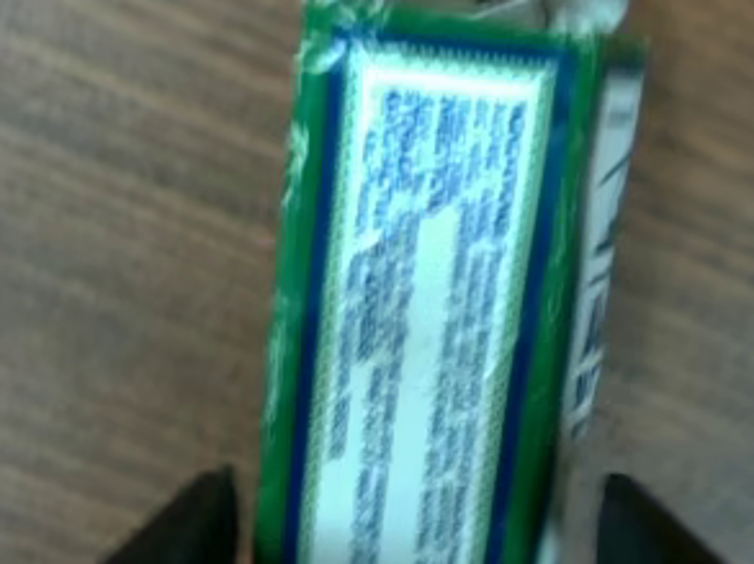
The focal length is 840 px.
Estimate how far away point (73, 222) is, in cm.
10.5
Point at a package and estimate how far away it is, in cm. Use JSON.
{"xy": [467, 96], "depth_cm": 6.9}
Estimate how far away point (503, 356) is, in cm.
7.4
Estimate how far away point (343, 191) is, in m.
0.070
